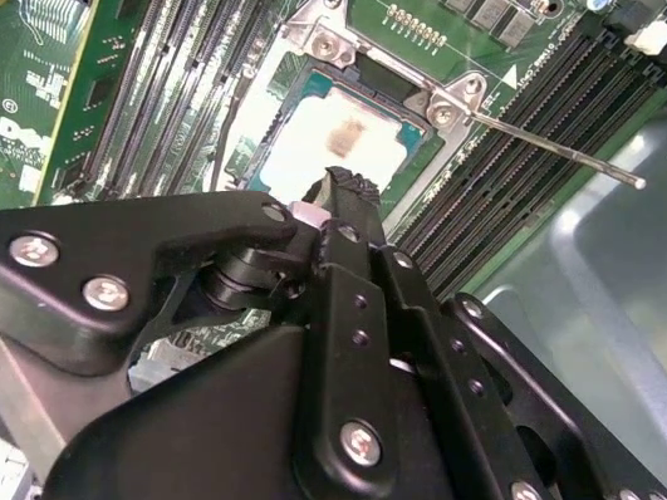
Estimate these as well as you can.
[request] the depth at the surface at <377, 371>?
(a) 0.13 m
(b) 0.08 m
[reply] b
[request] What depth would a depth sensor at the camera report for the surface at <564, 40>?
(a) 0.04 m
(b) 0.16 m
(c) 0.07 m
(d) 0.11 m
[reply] b
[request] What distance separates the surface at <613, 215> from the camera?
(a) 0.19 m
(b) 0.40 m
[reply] a
